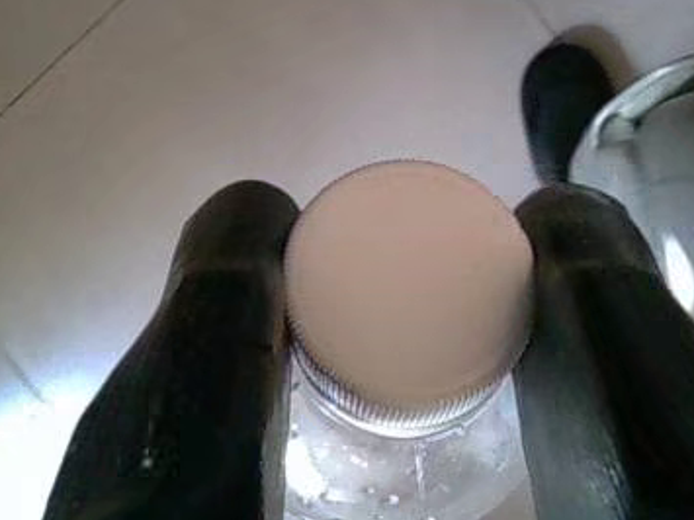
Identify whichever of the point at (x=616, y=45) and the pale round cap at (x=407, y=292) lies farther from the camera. point at (x=616, y=45)
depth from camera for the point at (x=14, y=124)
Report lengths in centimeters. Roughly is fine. 69
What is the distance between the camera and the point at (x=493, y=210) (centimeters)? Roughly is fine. 9
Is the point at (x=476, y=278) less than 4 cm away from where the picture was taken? No
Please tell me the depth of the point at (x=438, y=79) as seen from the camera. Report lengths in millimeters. 617
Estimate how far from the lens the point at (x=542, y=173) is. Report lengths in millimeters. 619
